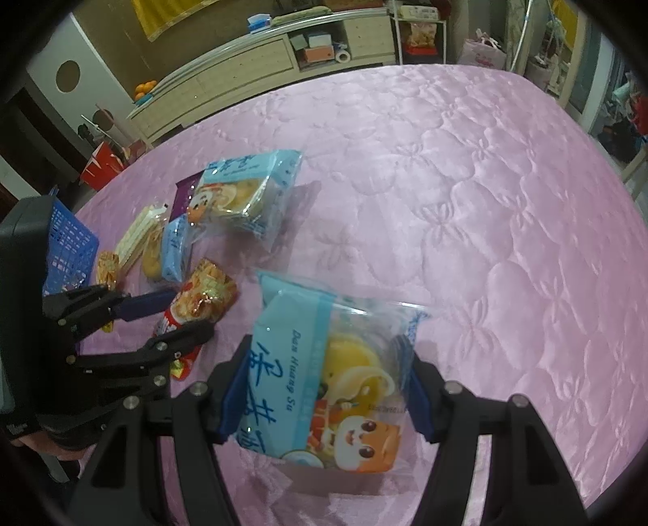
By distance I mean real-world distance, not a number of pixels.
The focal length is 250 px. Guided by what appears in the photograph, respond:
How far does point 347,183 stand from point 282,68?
140.1cm

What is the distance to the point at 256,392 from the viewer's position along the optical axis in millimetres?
88

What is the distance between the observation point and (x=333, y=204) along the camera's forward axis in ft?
0.593

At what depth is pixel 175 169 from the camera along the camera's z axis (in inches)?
10.69

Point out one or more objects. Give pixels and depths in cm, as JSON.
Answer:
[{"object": "light-blue cake packet", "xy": [352, 388], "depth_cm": 8.6}, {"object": "pouch", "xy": [207, 291], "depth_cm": 16.4}]

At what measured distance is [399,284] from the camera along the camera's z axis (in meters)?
0.146

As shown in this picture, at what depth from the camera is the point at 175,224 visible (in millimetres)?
179

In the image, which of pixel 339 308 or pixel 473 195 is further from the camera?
pixel 473 195

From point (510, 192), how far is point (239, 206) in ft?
0.687

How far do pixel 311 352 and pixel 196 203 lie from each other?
14.9 centimetres

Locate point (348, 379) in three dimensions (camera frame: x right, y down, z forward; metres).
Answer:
(0.009, 0.040, 0.087)

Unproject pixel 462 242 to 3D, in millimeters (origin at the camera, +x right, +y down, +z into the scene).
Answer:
(92, -22, 146)

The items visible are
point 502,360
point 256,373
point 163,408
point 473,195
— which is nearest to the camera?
point 163,408

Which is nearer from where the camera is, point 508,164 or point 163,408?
point 163,408

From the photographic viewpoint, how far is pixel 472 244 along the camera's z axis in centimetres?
14.4

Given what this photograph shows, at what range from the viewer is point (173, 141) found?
0.317 meters

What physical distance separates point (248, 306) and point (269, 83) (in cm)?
149.6

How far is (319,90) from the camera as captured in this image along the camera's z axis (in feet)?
0.873
